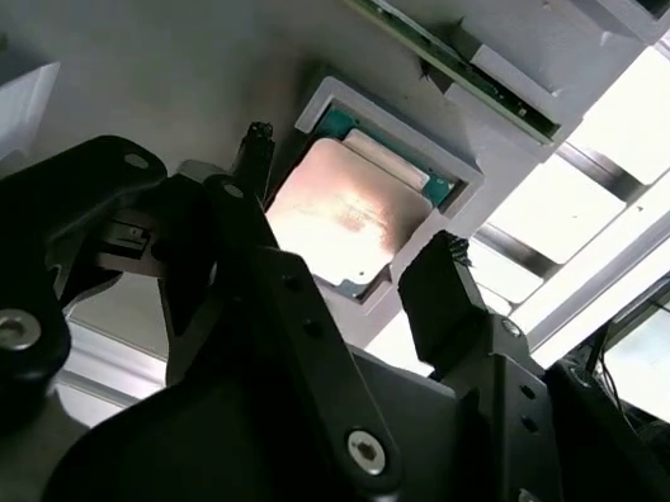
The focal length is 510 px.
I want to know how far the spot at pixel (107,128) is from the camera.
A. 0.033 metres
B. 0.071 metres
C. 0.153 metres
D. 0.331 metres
C.
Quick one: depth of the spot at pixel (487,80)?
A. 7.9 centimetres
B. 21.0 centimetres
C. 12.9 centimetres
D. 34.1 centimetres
C.
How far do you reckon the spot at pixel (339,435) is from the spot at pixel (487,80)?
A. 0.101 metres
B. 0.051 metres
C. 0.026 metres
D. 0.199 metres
A.
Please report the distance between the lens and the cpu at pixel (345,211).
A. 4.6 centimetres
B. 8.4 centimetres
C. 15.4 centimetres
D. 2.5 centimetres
C.
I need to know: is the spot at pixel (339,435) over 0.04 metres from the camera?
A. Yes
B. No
A.
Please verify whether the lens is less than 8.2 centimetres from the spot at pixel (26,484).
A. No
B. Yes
B.
